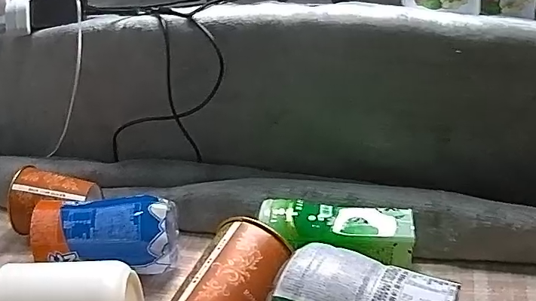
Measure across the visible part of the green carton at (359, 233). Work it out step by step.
Physical size ≈ 10.5 cm
Edge pixels: (268, 225), (414, 239)
Size in the image = √((414 - 268)² + (239 - 225)²) = 147 px
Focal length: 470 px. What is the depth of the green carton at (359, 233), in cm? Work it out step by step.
Distance from the camera = focal length · physical size / size in the image = 470 · 10.5 / 147 = 33.6 cm
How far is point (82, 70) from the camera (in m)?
0.422
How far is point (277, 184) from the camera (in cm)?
40.7
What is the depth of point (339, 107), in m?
0.398
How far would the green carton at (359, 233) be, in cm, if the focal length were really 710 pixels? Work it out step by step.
Distance from the camera = focal length · physical size / size in the image = 710 · 10.5 / 147 = 50.7 cm
